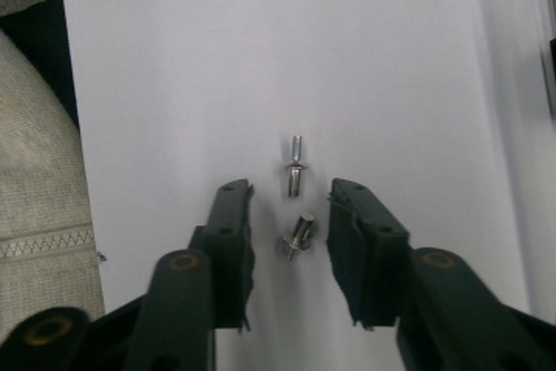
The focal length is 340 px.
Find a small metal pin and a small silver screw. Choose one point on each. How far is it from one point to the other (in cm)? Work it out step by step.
Small metal pin: pixel (295, 166), depth ≈ 10.8 cm
Small silver screw: pixel (295, 240), depth ≈ 10.9 cm
Difference across the image ≈ 2.4 cm
Depth difference = 10.9 - 10.8 = 0.1 cm
Straight-line distance = sqrt(difference across the image^2 + depth difference^2) = sqrt(2.4^2 + 0.1^2) = 2.4 cm
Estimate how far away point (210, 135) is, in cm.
11.3
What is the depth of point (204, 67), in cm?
11.3
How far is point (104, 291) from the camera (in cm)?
11.3
